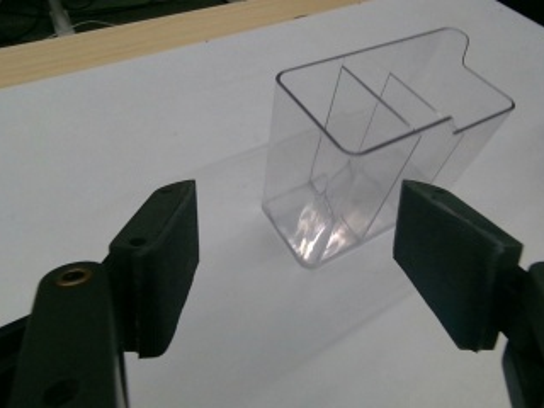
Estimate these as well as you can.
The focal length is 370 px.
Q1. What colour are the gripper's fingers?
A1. The gripper's fingers are black.

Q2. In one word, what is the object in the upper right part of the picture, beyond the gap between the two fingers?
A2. Organizer

Q3. Judge whether the organizer seen at (376, 160) lies more than 22 centimeters away from the camera. Return a boolean.
A3. false

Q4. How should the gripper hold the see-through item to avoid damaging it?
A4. Gently, by its outer walls

Q5. Estimate the distance from the camera to the spot at pixel (165, 371). No need to be exact.
A5. 19 centimeters

Q6. How far is the spot at pixel (271, 361) from me, looking through this camera? No need to be exact.
A6. 19 centimeters

